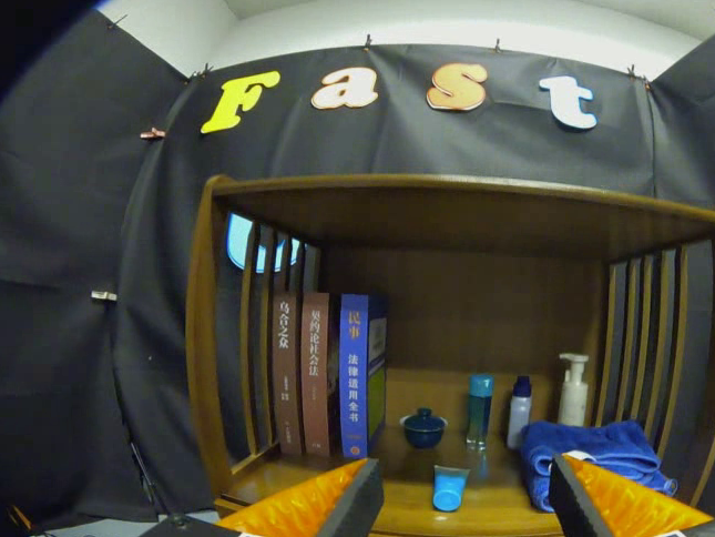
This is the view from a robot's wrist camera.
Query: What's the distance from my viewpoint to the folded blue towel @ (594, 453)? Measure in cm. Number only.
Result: 29.0
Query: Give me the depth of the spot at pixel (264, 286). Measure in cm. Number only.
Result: 48.7
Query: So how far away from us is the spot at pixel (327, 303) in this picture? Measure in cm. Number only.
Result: 48.8
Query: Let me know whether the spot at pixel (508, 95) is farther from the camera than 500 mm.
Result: yes
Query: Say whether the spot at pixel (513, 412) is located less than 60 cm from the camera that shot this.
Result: yes
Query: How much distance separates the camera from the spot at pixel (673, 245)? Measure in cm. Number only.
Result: 33.1
